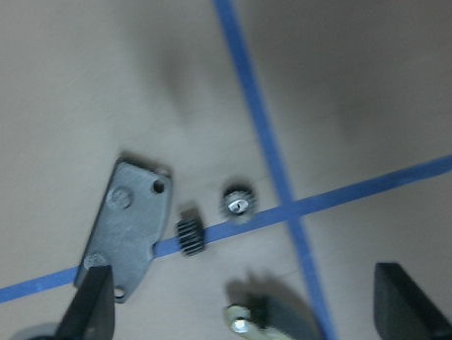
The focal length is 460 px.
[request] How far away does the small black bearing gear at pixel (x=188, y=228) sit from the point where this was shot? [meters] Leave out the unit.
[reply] 0.277
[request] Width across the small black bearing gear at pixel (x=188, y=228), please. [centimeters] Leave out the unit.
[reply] 1.6
